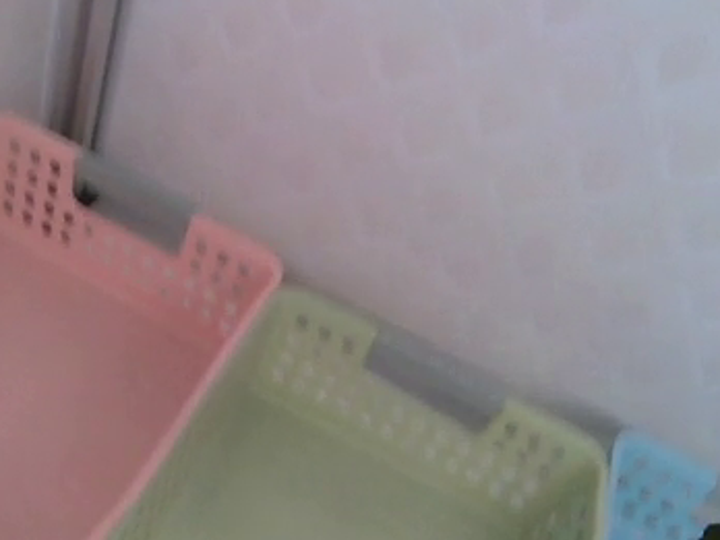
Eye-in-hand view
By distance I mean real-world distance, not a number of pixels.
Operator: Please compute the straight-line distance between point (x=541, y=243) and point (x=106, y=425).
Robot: 10.9 inches
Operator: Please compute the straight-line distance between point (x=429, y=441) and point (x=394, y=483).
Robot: 1.3 inches
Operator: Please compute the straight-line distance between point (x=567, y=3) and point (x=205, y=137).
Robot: 9.8 inches
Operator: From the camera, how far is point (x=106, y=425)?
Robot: 17.5 inches
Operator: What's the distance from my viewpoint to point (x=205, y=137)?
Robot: 21.5 inches
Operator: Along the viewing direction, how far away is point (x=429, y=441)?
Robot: 19.2 inches
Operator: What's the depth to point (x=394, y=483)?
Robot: 19.2 inches
